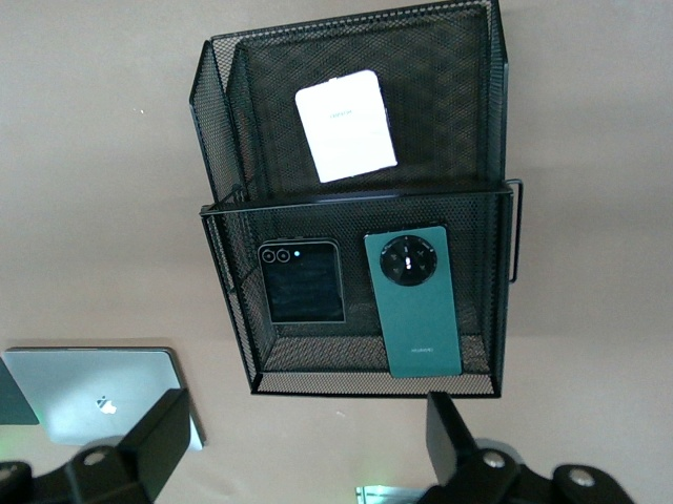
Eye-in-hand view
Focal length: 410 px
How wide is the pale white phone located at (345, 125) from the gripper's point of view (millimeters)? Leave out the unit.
75
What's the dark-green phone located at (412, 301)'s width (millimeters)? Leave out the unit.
65
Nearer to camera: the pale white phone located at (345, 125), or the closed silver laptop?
pale white phone
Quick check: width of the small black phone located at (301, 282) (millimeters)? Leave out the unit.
71
